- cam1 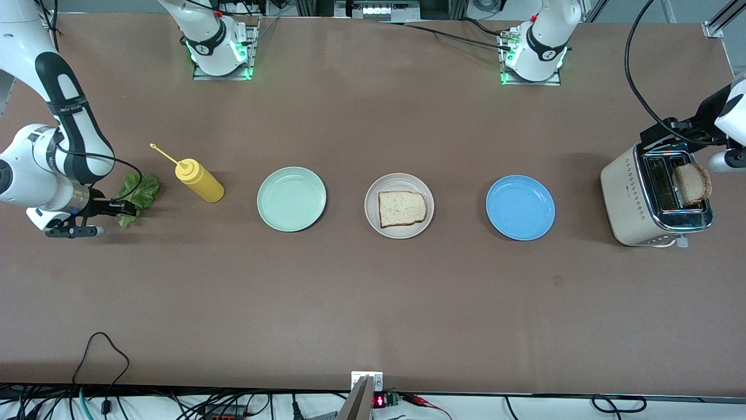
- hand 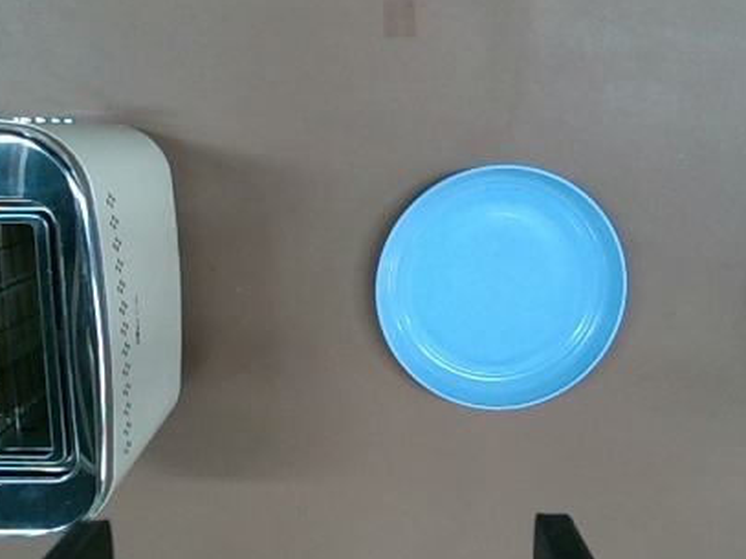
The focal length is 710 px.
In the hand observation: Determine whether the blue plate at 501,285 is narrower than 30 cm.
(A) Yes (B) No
A
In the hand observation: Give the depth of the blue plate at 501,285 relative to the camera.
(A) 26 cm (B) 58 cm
B
